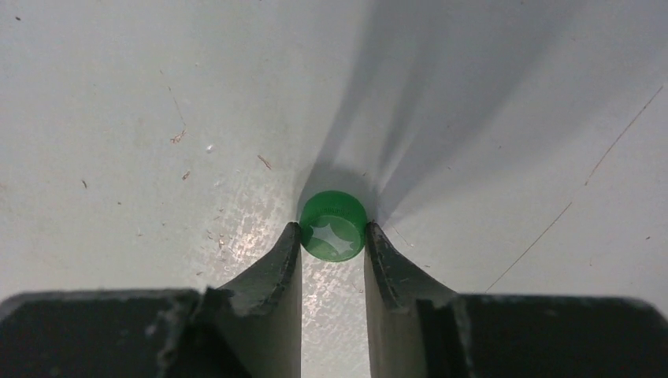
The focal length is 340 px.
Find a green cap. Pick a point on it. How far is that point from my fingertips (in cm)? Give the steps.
Where the fingertips would meet: pixel (335, 230), depth ≈ 14.9 cm
Green cap: pixel (332, 220), depth ≈ 13.5 cm
Forward = object depth - fingertip depth = 13.5 - 14.9 = -1.4 cm
Right of the fingertips ≈ -0.1 cm
Down from the fingertips ≈ -0.5 cm
Distance = √(forward² + right² + down²) = √((-1.4)² + (-0.1)² + (-0.5)²) = 1.5 cm
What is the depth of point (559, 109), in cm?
11.4
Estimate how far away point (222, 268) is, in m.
0.177
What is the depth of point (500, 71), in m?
0.109
